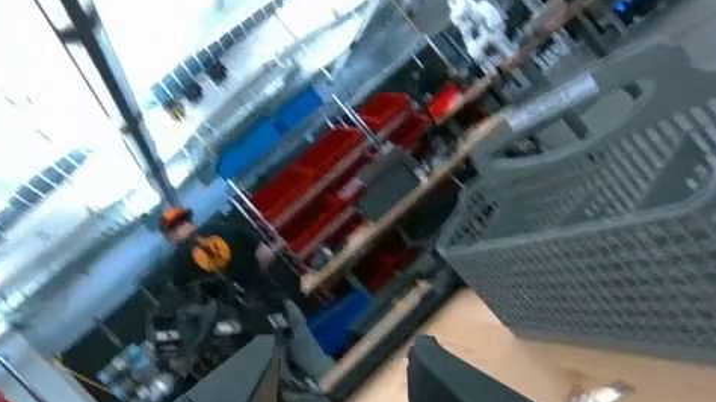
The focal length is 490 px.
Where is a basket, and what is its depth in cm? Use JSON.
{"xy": [607, 239], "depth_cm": 31.1}
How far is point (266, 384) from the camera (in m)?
0.082
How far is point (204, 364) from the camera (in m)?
0.640
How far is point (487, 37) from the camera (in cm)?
363.1
